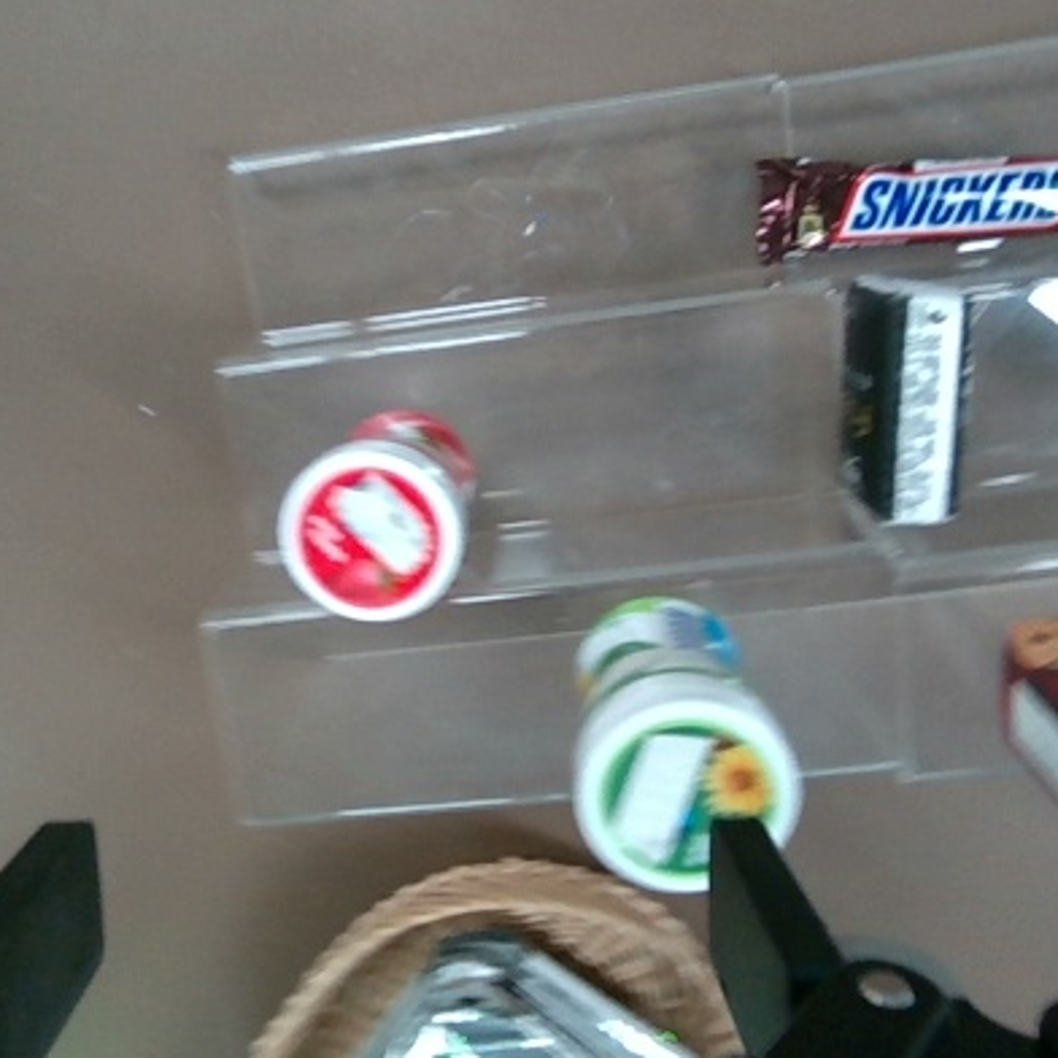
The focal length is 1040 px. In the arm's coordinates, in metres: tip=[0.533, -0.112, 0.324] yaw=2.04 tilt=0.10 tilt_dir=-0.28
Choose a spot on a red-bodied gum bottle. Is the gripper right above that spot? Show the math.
Red-bodied gum bottle: pixel (379, 533)
Going straight down, the gripper lands at: (506, 440)
Offset right in the picture: about -0.032 m
Offset up in the picture: about 0.002 m
Picture right, in the arm's axes = (cos(yaw), sin(yaw)) = (cos(2.04), sin(2.04)) = (-0.452, 0.892)
Picture up, in the arm's axes = (-sin(yaw), cos(yaw)) = (-0.892, -0.452)
Move = offset right * picture right + offset up * picture up = -0.032 * (-0.452, 0.892) + 0.002 * (-0.892, -0.452) = (0.013, -0.029) m
Target = tip + move = (0.533, -0.112) + (0.013, -0.029) = (0.546, -0.141) m
Distance to move = sqrt(0.013^2 + (-0.029)^2) = 0.032 m
Lined up (within 0.02 m)? 0.032 >= 0.02, so no
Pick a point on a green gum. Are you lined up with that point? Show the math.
Green gum: pixel (684, 751)
Going straight down, the gripper lands at: (506, 440)
Offset right in the picture: about 0.054 m
Offset up in the picture: about -0.040 m
Picture right, in the arm's axes = (cos(yaw), sin(yaw)) = (cos(2.04), sin(2.04)) = (-0.452, 0.892)
Picture up, in the arm's axes = (-sin(yaw), cos(yaw)) = (-0.892, -0.452)
Move = offset right * picture right + offset up * picture up = 0.054 * (-0.452, 0.892) + (-0.040) * (-0.892, -0.452) = (0.011, 0.066) m
Target = tip + move = (0.533, -0.112) + (0.011, 0.066) = (0.544, -0.046) m
Distance to move = sqrt(0.011^2 + 0.066^2) = 0.067 m
Lined up (within 0.02 m)? 0.067 >= 0.02, so no
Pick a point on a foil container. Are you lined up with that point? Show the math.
Foil container: pixel (503, 1010)
Going straight down, the gripper lands at: (506, 440)
Offset right in the picture: about -0.002 m
Offset up in the picture: about -0.240 m
Picture right, in the arm's axes = (cos(yaw), sin(yaw)) = (cos(2.04), sin(2.04)) = (-0.452, 0.892)
Picture up, in the arm's axes = (-sin(yaw), cos(yaw)) = (-0.892, -0.452)
Move = offset right * picture right + offset up * picture up = -0.002 * (-0.452, 0.892) + (-0.240) * (-0.892, -0.452) = (0.215, 0.107) m
Target = tip + move = (0.533, -0.112) + (0.215, 0.107) = (0.748, -0.005) m
Distance to move = sqrt(0.215^2 + 0.107^2) = 0.240 m
Lined up (within 0.02 m)? 0.240 >= 0.02, so no
